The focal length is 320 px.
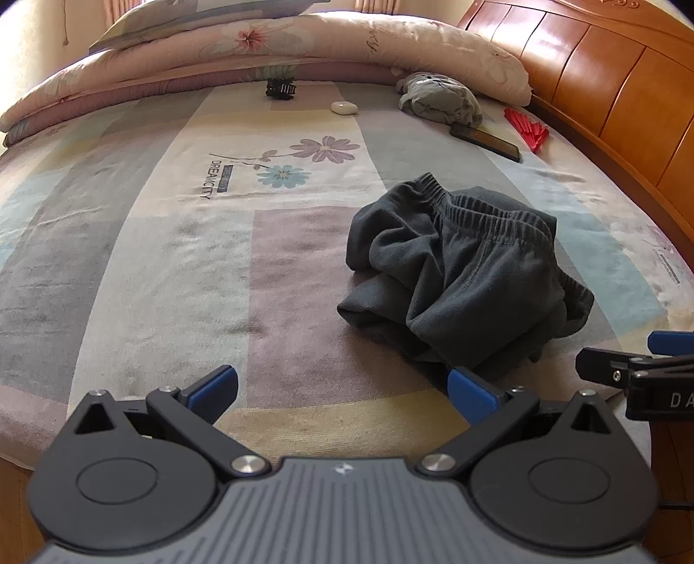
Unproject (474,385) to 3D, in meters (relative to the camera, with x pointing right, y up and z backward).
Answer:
(0.050, -0.035, -0.113)

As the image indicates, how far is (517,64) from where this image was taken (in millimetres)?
770

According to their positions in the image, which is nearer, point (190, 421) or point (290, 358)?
point (190, 421)

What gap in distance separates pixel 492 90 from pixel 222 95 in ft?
2.600

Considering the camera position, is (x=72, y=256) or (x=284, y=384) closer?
(x=284, y=384)

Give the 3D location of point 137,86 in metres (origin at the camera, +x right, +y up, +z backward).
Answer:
(-0.604, 0.603, -0.655)

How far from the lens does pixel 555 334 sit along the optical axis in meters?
0.189

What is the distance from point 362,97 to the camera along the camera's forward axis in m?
0.687

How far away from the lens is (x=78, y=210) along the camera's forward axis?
0.346 meters

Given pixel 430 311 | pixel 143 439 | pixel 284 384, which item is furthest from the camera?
pixel 284 384

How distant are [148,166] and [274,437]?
1.501ft

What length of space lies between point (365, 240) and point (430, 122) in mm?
489

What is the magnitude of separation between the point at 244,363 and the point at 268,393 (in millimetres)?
32

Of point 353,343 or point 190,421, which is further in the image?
point 353,343

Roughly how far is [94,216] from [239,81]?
2.062ft

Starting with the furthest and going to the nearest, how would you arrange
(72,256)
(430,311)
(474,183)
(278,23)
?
(278,23)
(474,183)
(72,256)
(430,311)

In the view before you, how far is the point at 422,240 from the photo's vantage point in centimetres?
24.4

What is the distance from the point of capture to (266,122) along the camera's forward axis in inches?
21.46

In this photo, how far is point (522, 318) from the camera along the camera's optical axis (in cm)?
18.2

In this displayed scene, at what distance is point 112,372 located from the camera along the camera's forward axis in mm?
217

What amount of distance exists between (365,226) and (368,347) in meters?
0.104

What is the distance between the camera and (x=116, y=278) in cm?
27.9

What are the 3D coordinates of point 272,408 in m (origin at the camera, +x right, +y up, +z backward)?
(-0.052, -0.085, -0.223)
